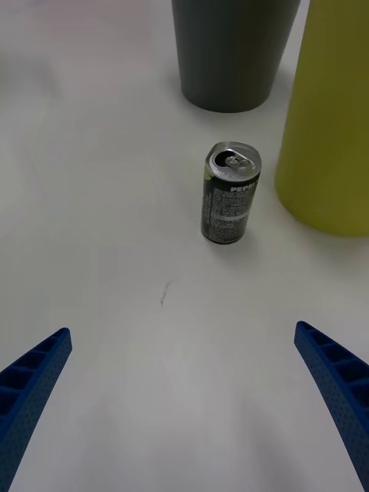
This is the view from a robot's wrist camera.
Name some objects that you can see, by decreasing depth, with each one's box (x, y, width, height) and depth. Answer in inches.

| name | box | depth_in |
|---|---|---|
| dark gray cup | [172, 0, 128, 112] | 16.0 |
| yellow-green cup | [275, 0, 94, 236] | 11.7 |

